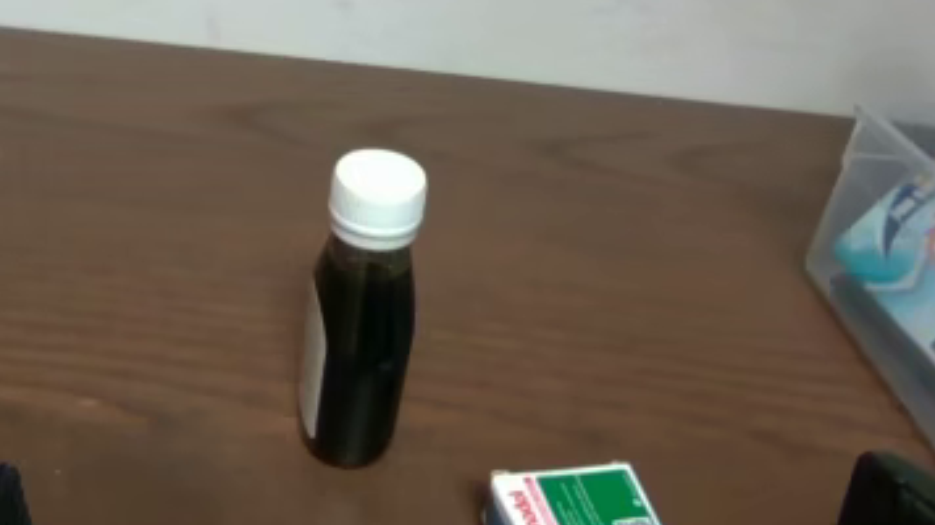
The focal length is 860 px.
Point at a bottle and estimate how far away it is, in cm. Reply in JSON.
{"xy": [361, 318], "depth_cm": 27.7}
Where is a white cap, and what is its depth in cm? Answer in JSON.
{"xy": [376, 198], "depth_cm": 25.9}
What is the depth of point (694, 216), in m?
0.50
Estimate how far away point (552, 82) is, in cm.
63.8
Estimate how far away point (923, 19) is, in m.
0.63
